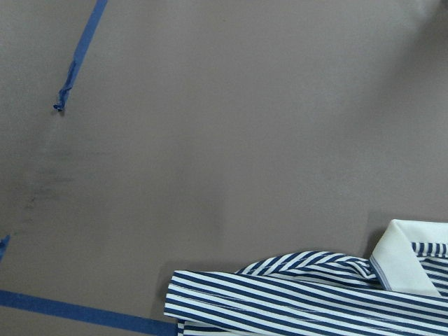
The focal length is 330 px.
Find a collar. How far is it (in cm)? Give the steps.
Position in the image: (400, 272)
Edges: (404, 292), (412, 221)
Apparent span = √((412 - 404)² + (292 - 221)²) = 71 px
True span ≈ 5.8 cm
Depth = focal length × true span / apparent span = 330 × 5.8 / 71 = 27.0 cm
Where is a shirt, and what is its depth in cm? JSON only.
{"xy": [310, 293], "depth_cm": 24.3}
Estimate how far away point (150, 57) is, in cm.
30.7
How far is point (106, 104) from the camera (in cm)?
28.6
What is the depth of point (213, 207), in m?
0.267
